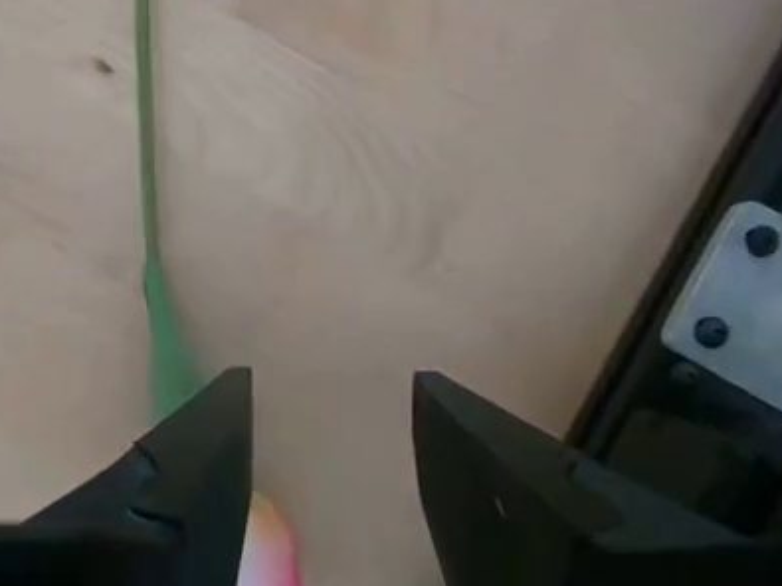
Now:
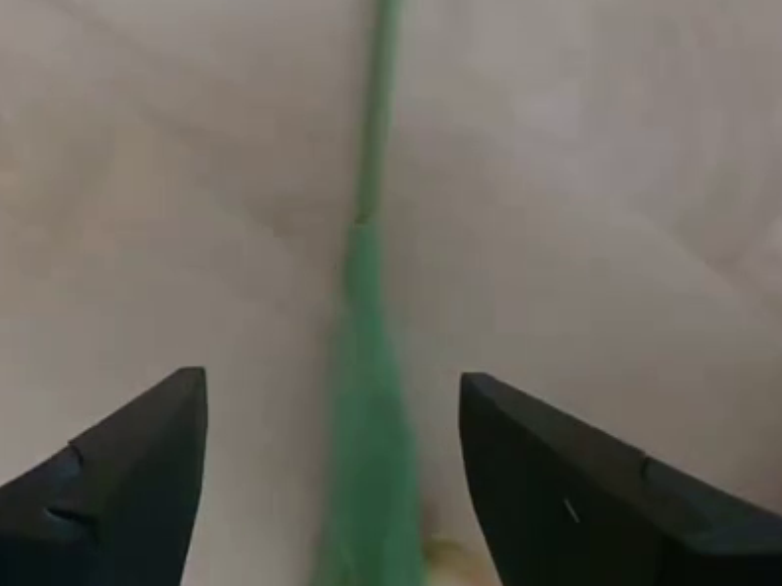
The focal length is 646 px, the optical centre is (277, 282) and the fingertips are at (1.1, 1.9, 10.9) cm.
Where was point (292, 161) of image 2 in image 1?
[105, 229]
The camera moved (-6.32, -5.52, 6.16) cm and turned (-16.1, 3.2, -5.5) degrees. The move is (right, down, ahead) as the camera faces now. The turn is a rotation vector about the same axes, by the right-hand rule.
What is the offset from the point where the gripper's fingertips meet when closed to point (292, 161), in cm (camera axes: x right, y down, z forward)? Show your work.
Same point in image 1: (105, 229)
Lens distortion: small
With the camera's turn undone = (105, 229) rotated by (16.1, -3.2, 5.5) degrees = (68, 14)
Disparity in x = 68 - 292 = -224 px
Pixels from centre = 68 - 277 = -209 px
Depth = (focal length · move right - pixels from centre · move ahead) / disparity = (646 · (-6.32) - (-209) · 6.16) / (-224) = (-4082.72 - (-1287.44)) / (-224) = -2795.28 / (-224) = 12.5 cm
Right of the camera = (x - centre x) · depth / focal length = (292 - 277) · 12.5 / 646 = 0.3 cm
Down from the camera = (y - centre y) · depth / focal length = (161 - 282) · 12.5 / 646 = -2.3 cm
From the fingertips = (right, down, depth) - fingertips = (0.3, -2.3, 12.5) - (1.1, 1.9, 10.9) = (-0.8, -4.2, 1.6) cm
Would the fingertips close on that exact spot? no
